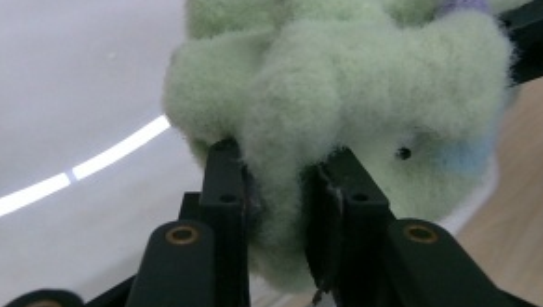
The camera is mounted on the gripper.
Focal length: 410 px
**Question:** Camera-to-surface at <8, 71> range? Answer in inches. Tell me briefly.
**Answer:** Looks like 7.2 inches.

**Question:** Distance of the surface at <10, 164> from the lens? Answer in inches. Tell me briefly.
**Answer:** Around 6.7 inches.

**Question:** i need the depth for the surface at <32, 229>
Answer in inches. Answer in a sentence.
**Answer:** Its depth is about 6.6 inches.

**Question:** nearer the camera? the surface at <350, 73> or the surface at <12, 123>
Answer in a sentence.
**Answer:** It looks like the surface at <350, 73> is nearer.

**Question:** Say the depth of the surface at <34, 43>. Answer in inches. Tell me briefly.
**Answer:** Depth: 7.6 inches.

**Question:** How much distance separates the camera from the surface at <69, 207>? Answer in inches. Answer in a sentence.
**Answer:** Its depth is about 7.0 inches.

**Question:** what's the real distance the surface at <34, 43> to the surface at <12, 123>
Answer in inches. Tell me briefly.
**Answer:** Roughly 1.7 inches in a straight line.

